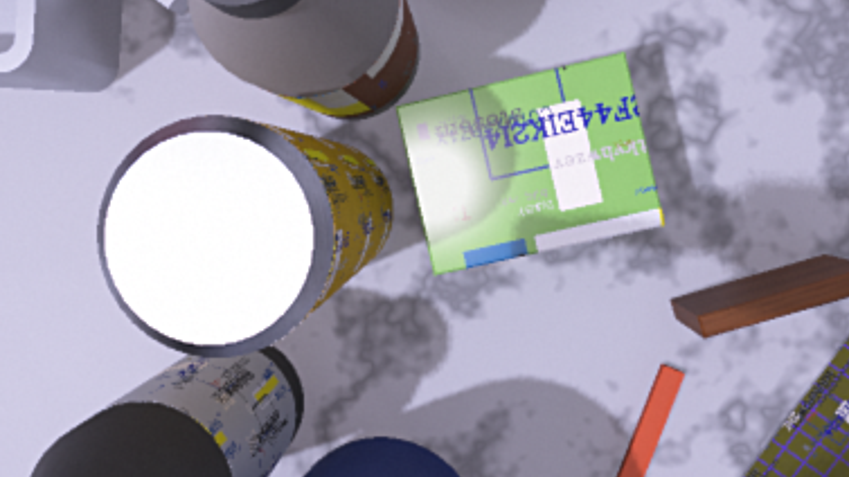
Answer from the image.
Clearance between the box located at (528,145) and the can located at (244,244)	12 millimeters
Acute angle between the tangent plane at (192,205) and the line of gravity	90 deg
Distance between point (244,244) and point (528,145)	117 millimeters
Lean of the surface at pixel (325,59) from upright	26 deg
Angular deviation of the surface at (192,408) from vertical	0 deg
